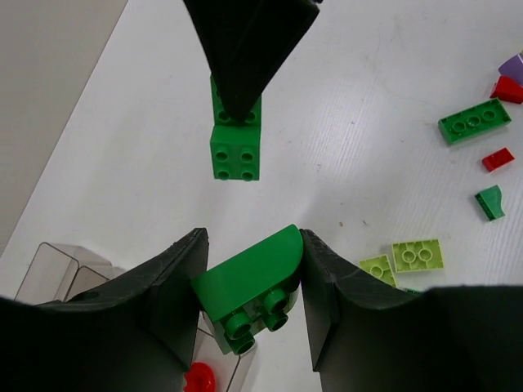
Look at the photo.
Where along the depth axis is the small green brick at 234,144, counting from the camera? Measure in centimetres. Approximately 19.0 centimetres.
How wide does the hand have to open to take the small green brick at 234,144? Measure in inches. Just about 1.1 inches.
